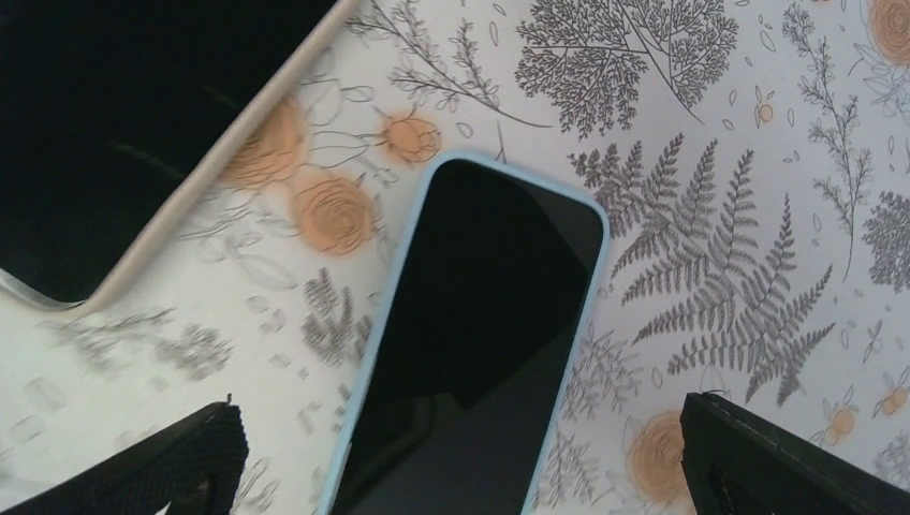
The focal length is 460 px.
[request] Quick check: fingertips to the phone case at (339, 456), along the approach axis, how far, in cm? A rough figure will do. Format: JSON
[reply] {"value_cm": 4}
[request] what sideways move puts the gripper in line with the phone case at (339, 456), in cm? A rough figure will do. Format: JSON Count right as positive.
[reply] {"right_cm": -4}
